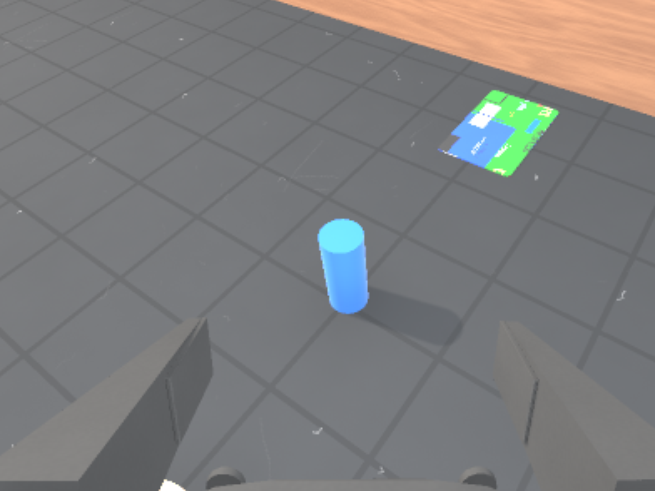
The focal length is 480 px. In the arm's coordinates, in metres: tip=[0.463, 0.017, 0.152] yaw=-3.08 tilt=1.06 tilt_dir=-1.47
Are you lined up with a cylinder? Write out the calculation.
Cylinder: at (345, 264)
Where the gripper would land if lowered vertically: (368, 456)
Gap right in the picture ≈ -0.009 m
Gap up in the picture ≈ 0.073 m
Picture right, in the arm's axes = (cos(yaw), sin(yaw)) = (cos(-3.08), sin(-3.08)) = (-0.998, -0.062)
Picture up, in the arm's axes = (-sin(yaw), cos(yaw)) = (0.062, -0.998)
Move = gap right * picture right + gap up * picture up = -0.009 * (-0.998, -0.062) + 0.073 * (0.062, -0.998) = (0.014, -0.072) m
New position = tip + move = (0.463, 0.017) + (0.014, -0.072) = (0.477, -0.055) m
Length of the move = sqrt(0.014^2 + (-0.072)^2) = 0.073 m
Lined up (within 0.02 m)? 0.073 >= 0.02, so no
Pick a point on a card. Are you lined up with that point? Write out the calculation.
Card: at (498, 132)
Where the gripper would land if lowered vertically: (368, 456)
Gap right in the picture ≈ 0.094 m
Gap up in the picture ≈ 0.219 m
Picture right, in the arm's axes = (cos(yaw), sin(yaw)) = (cos(-3.08), sin(-3.08)) = (-0.998, -0.062)
Picture up, in the arm's axes = (-sin(yaw), cos(yaw)) = (0.062, -0.998)
Move = gap right * picture right + gap up * picture up = 0.094 * (-0.998, -0.062) + 0.219 * (0.062, -0.998) = (-0.080, -0.224) m
New position = tip + move = (0.463, 0.017) + (-0.080, -0.224) = (0.383, -0.207) m
Length of the move = sqrt((-0.080)^2 + (-0.224)^2) = 0.238 m
Lined up (within 0.02 m)? 0.238 >= 0.02, so no
